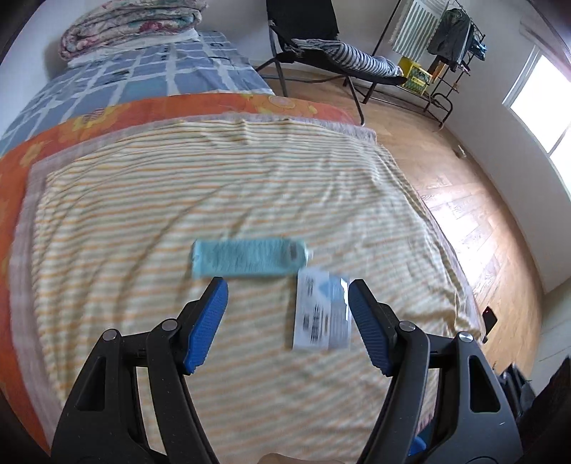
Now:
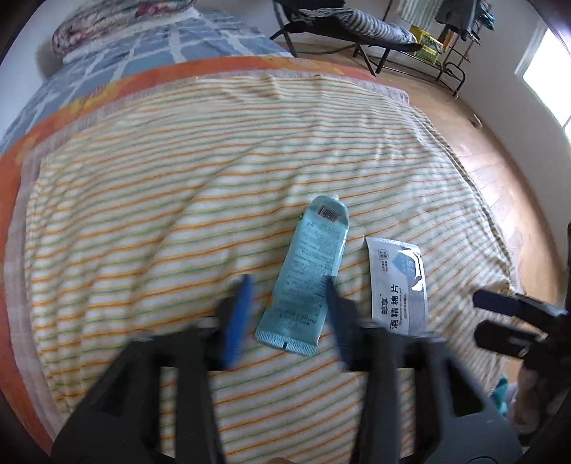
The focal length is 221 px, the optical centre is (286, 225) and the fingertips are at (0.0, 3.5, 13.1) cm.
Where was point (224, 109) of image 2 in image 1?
[199, 153]
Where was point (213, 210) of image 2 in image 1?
[181, 239]
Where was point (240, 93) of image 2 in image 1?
[215, 137]
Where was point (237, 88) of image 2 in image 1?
[213, 131]
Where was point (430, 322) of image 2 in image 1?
[355, 340]
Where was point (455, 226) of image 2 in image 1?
[396, 259]
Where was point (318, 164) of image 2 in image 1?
[268, 206]
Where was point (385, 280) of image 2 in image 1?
[309, 302]
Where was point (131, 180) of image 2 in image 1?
[124, 208]
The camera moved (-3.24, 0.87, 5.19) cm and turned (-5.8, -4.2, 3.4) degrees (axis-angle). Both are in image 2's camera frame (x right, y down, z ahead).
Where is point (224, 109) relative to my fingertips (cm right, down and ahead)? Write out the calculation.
In image 1: (199, 153)
Lens distortion: too large to triangulate
Estimated depth ≈ 19.8 cm
Right of the camera ≈ -6.4 cm
Down from the camera ≈ -11.9 cm
From the fingertips = (right, down, depth) - fingertips = (-6.4, -11.9, 19.8) - (0.0, 3.5, 13.1) = (-6.4, -15.4, 6.7) cm
Would the fingertips close on that exact spot? no
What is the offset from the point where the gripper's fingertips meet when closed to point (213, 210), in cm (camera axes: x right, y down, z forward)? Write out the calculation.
In image 1: (181, 239)
Lens distortion: too large to triangulate
Estimated depth ≈ 14.4 cm
Right of the camera = (x - centre x) × depth / focal length = (213 - 286) × 14.4 / 221 = -4.8 cm
Down from the camera = (y - centre y) × depth / focal length = (210 - 225) × 14.4 / 221 = -1.0 cm
From the fingertips = (right, down, depth) - fingertips = (-4.8, -1.0, 14.4) - (0.0, 3.5, 13.1) = (-4.8, -4.5, 1.3) cm
Would the fingertips close on that exact spot? no
